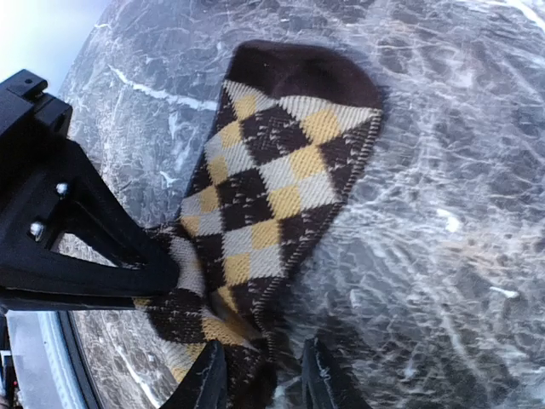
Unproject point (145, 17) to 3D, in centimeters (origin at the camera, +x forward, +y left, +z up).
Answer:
(25.4, 13.0, 20.4)

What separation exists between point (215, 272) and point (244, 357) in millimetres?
38

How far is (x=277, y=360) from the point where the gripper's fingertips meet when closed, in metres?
0.014

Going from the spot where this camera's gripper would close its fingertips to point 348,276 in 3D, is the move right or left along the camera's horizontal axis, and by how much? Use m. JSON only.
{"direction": "right", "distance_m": 0.028}

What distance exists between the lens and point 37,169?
88 mm

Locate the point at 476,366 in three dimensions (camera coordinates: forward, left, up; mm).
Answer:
(64, -65, -50)

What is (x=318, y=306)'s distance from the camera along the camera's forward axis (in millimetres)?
99

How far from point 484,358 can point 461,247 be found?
0.120 feet

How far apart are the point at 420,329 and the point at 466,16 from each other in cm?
11.9

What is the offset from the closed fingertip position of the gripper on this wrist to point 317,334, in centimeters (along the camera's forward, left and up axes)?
(0.3, -1.8, 0.6)

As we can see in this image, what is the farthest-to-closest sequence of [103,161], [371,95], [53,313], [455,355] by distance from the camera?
1. [53,313]
2. [103,161]
3. [371,95]
4. [455,355]

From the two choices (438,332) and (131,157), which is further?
(131,157)

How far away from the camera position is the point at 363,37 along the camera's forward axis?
106 millimetres

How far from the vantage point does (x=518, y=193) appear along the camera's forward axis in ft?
0.218

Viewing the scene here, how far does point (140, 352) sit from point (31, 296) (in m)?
0.085

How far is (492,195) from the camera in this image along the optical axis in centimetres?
7.2

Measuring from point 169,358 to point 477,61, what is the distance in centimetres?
16.3

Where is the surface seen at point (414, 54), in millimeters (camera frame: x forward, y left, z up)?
(93, -58, 58)

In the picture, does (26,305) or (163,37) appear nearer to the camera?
(26,305)

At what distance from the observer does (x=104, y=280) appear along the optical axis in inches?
3.68

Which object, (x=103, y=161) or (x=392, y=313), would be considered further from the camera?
(x=103, y=161)

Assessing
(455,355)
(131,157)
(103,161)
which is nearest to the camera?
(455,355)

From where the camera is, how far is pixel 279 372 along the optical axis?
101 mm

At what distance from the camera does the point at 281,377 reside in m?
0.100

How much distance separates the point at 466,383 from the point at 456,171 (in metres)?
0.068

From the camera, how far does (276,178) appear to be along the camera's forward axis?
112 mm

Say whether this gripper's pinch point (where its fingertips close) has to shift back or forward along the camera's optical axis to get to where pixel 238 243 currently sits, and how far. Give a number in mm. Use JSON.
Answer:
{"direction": "forward", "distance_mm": 22}
